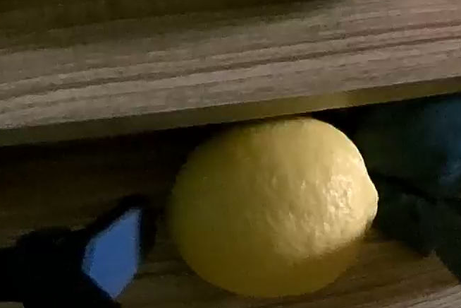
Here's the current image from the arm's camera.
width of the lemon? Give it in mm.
62
